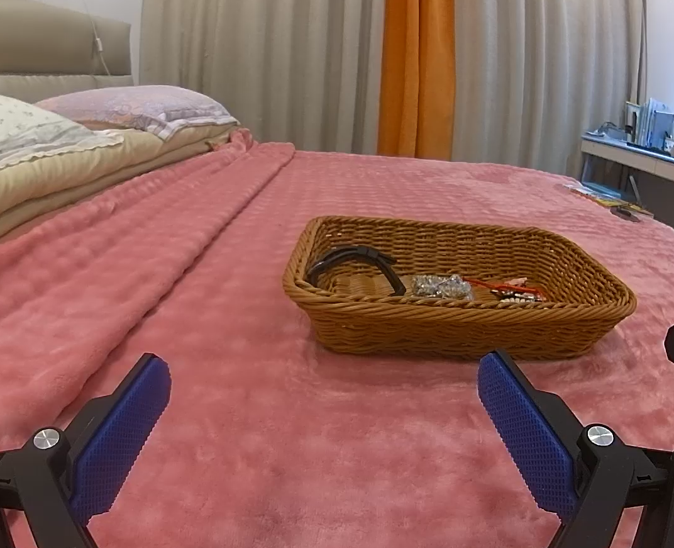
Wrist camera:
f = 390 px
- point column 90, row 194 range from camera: 51.8 cm
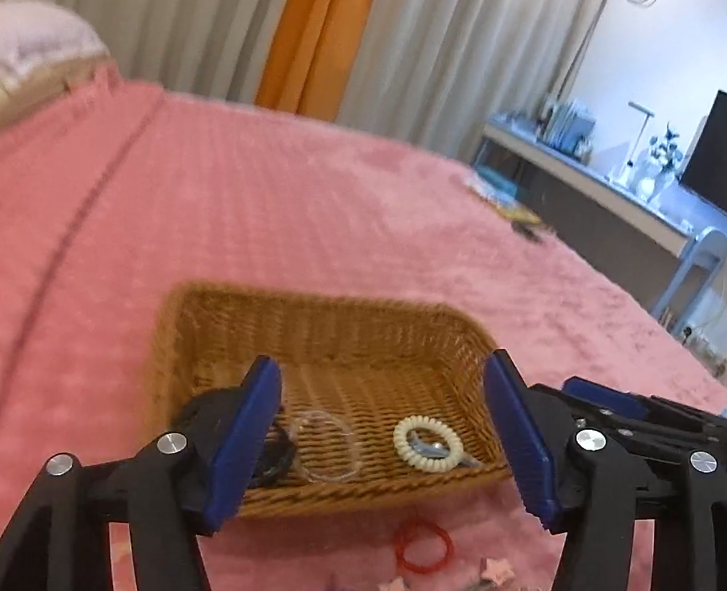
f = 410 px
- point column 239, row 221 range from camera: 54.1 cm
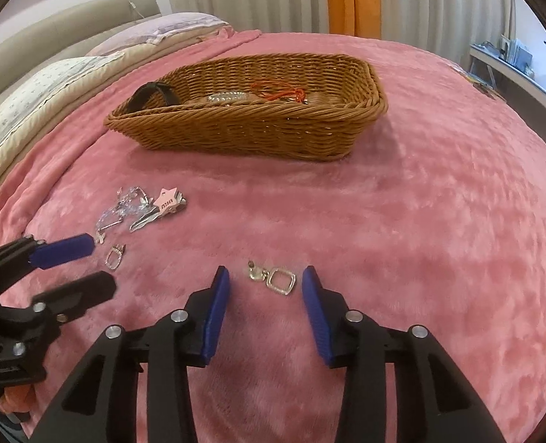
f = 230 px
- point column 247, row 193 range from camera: 16.8 cm
